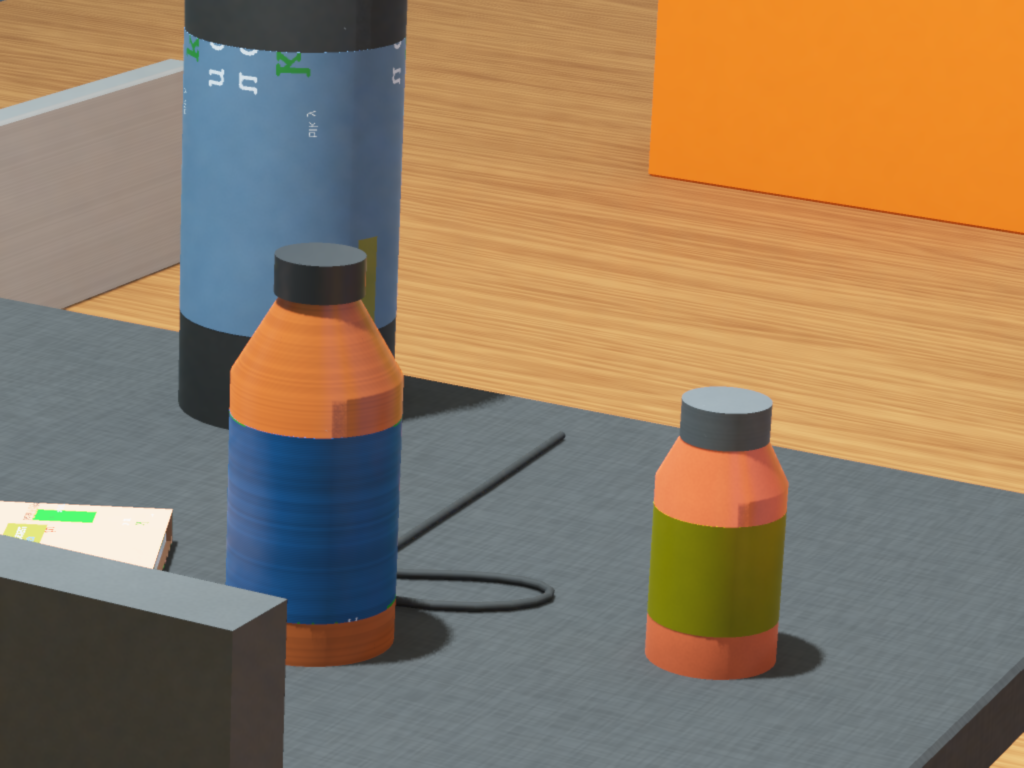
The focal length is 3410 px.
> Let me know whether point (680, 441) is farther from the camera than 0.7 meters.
Yes.
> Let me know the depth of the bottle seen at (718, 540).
Depth: 1.11 meters.
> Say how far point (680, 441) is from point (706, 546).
~0.04 meters
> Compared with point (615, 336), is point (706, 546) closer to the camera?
Yes.
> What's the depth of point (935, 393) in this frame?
3.59 meters.
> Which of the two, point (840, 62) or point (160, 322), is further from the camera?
The farther one is point (840, 62).
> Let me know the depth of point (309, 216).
It's 1.33 meters away.
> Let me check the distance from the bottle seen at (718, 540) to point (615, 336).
That's roughly 2.63 meters.
